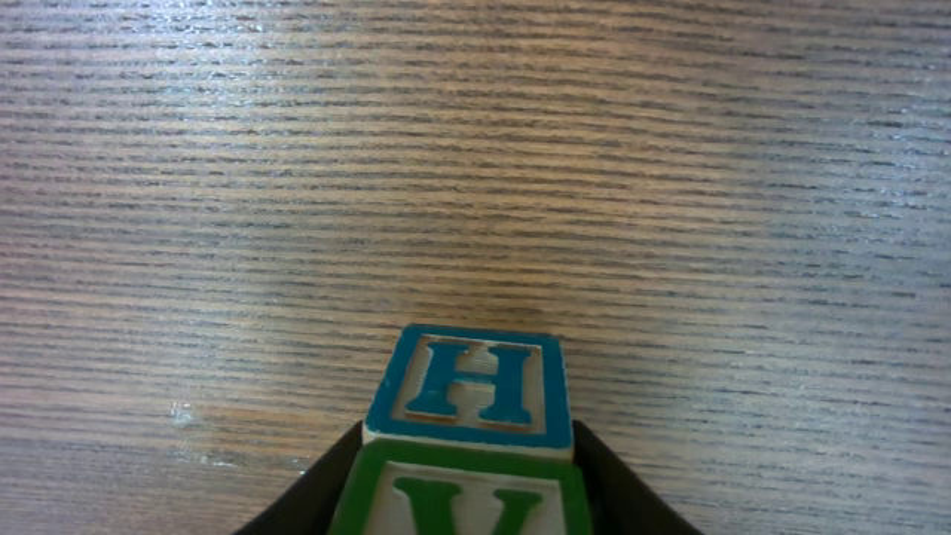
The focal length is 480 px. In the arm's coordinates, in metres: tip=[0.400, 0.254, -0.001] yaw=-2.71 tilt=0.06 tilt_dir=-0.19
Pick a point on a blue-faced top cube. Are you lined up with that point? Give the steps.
Blue-faced top cube: at (473, 388)
Where the gripper would land: (471, 416)
Error right in the image ≈ 0.001 m
Error up in the image ≈ 0.022 m
Image right, in the arm's axes = (cos(yaw), sin(yaw)) = (cos(-2.71), sin(-2.71)) = (-0.908, -0.418)
Image up, in the arm's axes = (-sin(yaw), cos(yaw)) = (0.418, -0.908)
Move = error right * image right + error up * image up = 0.001 * (-0.908, -0.418) + 0.022 * (0.418, -0.908) = (0.008, -0.020) m
Target = tip + move = (0.400, 0.254) + (0.008, -0.020) = (0.408, 0.234) m
Distance to move = sqrt(0.008^2 + (-0.020)^2) = 0.022 m
Lined up (within 0.02 m)? 0.022 >= 0.02, so no
